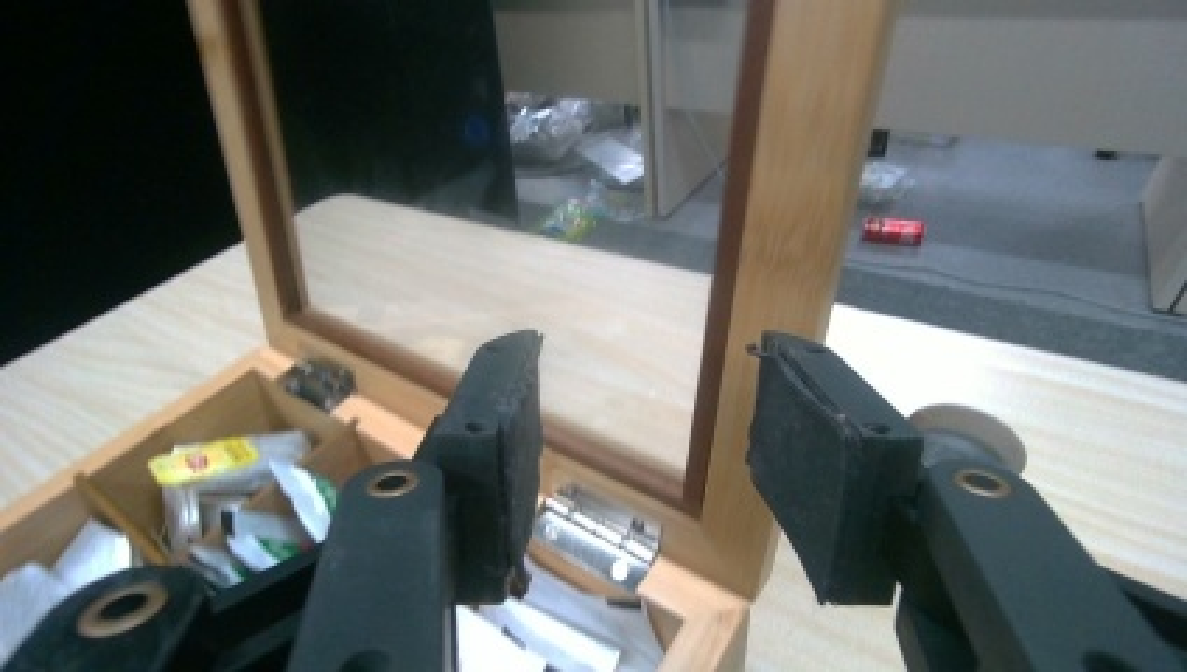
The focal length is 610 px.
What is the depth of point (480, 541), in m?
0.071
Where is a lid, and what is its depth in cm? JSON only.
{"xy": [393, 284], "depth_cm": 22.4}
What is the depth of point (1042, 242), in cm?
145.7
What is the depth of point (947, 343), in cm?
33.1
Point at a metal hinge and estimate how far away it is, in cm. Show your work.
Pixel: (603, 539)
Endpoints: (581, 567), (612, 504)
Apparent span = sqrt((612 - 581)^2 + (567 - 504)^2) = 70 px
Actual span: about 1.9 cm
Depth = focal length * actual span / apparent span = 610 * 1.9 / 70 = 16.6 cm
